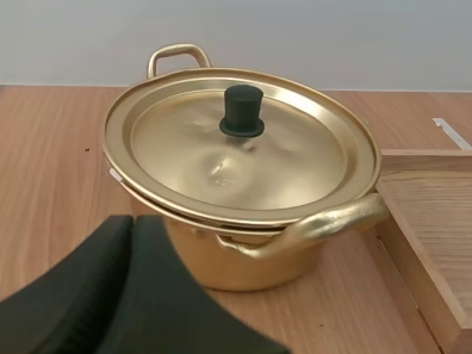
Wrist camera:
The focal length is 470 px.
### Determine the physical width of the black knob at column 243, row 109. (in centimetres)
I'd say 2.1 cm.

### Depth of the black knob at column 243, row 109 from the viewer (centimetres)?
Approximately 27.3 cm.

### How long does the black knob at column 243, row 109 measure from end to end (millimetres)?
32 mm end to end.

